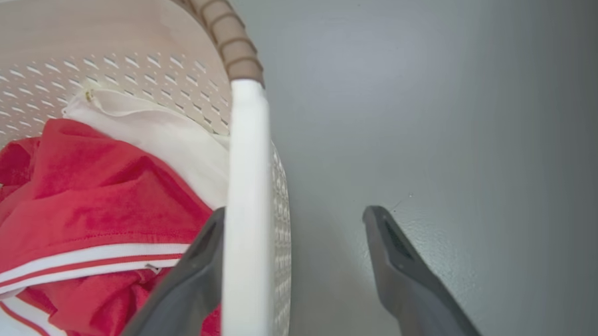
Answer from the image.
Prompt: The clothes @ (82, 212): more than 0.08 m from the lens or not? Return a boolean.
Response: True

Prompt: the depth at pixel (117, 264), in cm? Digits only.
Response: 15.3

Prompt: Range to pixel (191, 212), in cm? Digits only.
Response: 18.1

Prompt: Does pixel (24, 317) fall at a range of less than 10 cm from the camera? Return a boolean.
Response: False

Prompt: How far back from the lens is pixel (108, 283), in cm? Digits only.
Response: 15.1

